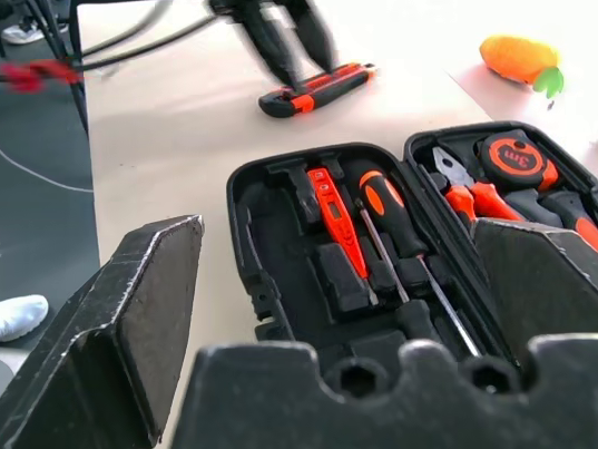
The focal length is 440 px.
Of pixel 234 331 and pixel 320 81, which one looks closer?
pixel 234 331

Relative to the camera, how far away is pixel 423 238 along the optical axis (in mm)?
308

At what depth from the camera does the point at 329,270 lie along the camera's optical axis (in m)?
0.28

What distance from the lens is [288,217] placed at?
1.072 ft

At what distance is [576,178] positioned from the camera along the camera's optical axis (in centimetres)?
34.3

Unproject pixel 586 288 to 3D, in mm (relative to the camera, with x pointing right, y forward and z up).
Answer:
(42, 63, -9)

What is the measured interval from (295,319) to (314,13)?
0.752 ft

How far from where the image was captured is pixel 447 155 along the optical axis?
1.173 feet

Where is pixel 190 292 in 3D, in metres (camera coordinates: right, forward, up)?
(-0.022, 0.092, -0.014)

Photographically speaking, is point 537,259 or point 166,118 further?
point 166,118

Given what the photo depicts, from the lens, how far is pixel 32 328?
1050mm

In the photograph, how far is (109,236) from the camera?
1.015 ft

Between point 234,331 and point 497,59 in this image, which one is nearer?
point 234,331

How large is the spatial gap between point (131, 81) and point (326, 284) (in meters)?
0.30

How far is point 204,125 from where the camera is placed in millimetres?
395

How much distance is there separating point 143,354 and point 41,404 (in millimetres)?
14

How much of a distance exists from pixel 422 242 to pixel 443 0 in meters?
0.43
